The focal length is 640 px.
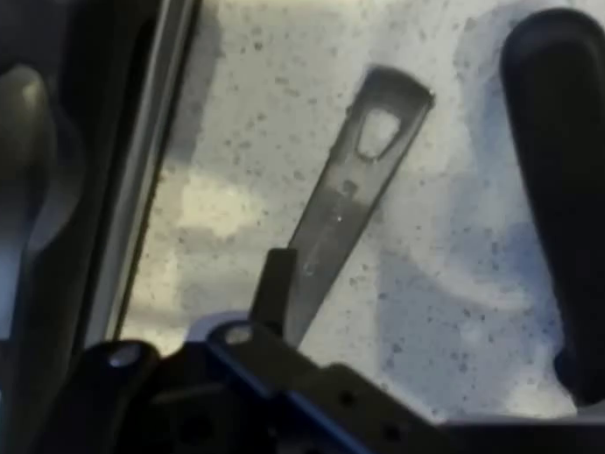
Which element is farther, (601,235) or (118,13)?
(601,235)

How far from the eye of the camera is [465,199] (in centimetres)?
20.0

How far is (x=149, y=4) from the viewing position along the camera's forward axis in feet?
0.55

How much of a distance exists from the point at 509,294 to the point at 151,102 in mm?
130

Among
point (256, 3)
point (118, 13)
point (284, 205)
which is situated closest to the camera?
point (118, 13)

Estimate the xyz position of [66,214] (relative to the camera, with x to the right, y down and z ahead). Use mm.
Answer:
(-65, -4, 183)

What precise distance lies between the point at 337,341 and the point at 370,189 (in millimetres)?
62

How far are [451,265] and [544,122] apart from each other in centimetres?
6.1

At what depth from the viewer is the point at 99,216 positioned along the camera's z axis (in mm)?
193

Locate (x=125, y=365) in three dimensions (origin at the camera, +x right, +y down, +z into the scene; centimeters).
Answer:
(-2.9, 2.3, 10.8)

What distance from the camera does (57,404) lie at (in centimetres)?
10.2

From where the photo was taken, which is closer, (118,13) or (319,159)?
(118,13)

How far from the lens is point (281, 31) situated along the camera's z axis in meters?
0.18

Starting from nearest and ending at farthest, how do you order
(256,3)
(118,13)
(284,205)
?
(118,13) < (256,3) < (284,205)

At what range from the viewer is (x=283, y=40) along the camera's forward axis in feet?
0.61

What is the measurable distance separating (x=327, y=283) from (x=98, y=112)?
9.4cm

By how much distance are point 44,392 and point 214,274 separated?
0.07 metres

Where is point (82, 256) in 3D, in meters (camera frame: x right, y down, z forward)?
(-0.065, 0.009, 0.195)

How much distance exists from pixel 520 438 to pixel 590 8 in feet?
0.42

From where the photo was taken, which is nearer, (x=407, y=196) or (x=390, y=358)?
(x=407, y=196)

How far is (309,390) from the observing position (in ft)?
0.31

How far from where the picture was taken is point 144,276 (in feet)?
0.76

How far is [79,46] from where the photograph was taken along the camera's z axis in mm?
157
